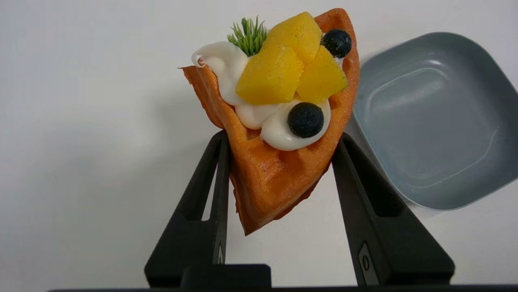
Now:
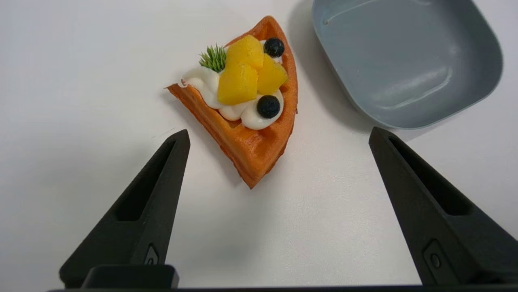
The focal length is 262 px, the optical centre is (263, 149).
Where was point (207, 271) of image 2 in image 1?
out of view
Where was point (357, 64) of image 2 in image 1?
[390, 139]
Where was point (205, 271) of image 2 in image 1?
out of view
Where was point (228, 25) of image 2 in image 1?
hidden
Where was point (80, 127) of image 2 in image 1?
[145, 204]
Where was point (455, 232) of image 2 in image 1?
on the gripper
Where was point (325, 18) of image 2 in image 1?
[360, 95]
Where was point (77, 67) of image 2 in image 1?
[140, 147]
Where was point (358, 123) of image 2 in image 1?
hidden
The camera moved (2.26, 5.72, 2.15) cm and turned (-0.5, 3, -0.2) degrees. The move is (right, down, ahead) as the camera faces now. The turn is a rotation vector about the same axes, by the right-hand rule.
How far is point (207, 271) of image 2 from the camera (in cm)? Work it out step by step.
In image 1: out of view, so can't triangulate
Depth by eye ≈ 16.7 cm
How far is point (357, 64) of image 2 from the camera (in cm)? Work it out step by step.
In image 1: (390, 139)
Lens distortion: small
Corrected for the turn = (390, 139) rotated by (0.5, -3, 0.2) degrees = (374, 137)
Parallax in y = 137 − 64 = 73 px
Pixels from centre = 137 − 149 = -12 px
Depth = (focal length × move down − pixels from centre × move ahead) / parallax = (262 × 5.72 − (-12) × 2.15) / 73 = (1498.64 − (-25.8)) / 73 = 1524.44 / 73 = 20.9 cm
